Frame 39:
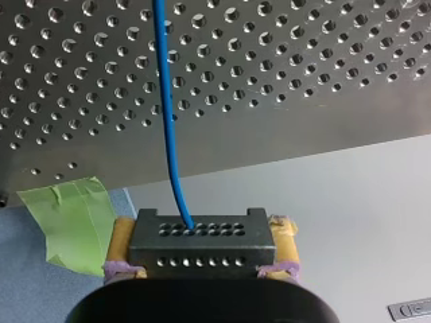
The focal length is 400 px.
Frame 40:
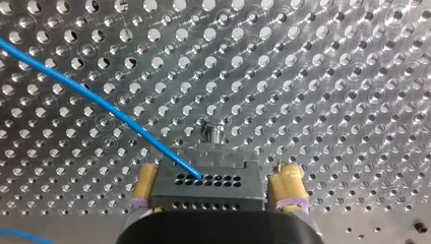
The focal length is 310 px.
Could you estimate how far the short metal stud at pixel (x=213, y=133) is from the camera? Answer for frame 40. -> It's roughly 25.2 cm from the lens.
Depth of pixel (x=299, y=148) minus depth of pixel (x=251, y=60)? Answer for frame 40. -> Pixel (x=299, y=148) is 3.9 cm farther back.
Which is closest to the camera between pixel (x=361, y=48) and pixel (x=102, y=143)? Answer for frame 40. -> Pixel (x=361, y=48) is nearer the lens.
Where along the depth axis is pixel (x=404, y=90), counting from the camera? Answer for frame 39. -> Roughly 30.9 cm.
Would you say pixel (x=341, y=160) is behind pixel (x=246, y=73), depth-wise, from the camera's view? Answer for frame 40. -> yes
